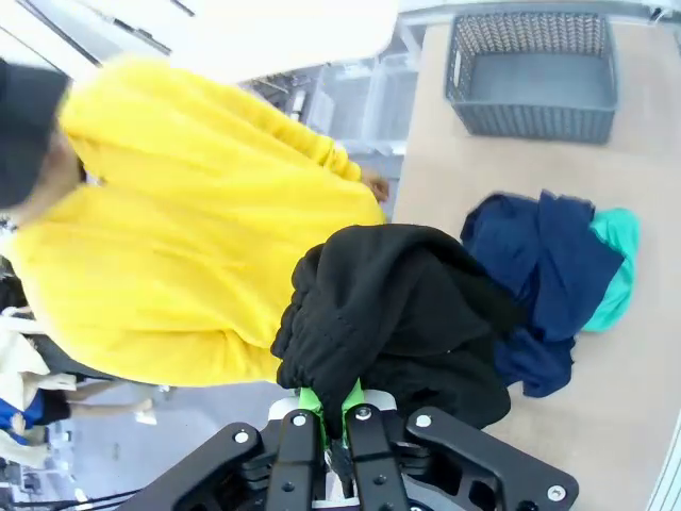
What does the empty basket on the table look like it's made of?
It looks like it's made of grey plastic.
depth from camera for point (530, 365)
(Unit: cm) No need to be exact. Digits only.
48
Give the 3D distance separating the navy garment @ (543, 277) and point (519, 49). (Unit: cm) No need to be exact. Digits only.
49
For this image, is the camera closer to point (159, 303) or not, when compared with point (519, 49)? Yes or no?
yes
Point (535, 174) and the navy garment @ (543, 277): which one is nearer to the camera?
navy garment @ (543, 277)
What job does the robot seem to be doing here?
Picking up clothes
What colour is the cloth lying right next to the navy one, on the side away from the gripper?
Teal
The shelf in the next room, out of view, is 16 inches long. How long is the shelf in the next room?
The shelf in the next room is 16 inches long.
